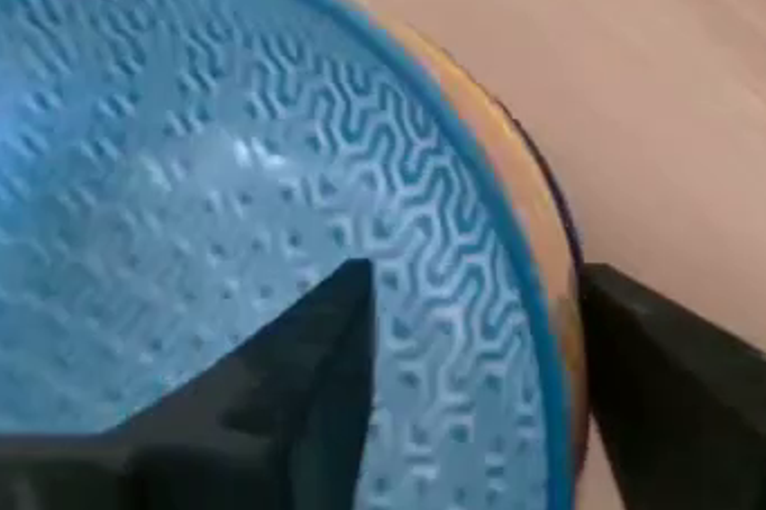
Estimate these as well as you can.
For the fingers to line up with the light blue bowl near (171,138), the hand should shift 5.0 cm left.
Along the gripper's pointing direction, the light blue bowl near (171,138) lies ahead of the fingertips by 1.8 cm.
